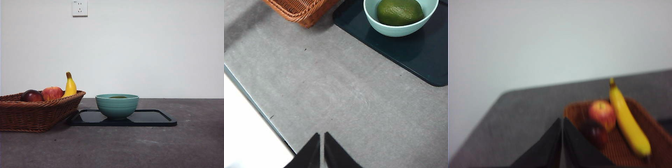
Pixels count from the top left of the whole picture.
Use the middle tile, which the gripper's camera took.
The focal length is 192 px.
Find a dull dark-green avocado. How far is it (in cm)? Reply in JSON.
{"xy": [399, 10], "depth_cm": 32.4}
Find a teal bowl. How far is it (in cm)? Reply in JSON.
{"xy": [401, 29], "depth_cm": 31.2}
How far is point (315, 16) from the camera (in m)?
0.405
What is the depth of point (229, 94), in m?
0.412
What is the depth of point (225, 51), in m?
0.466
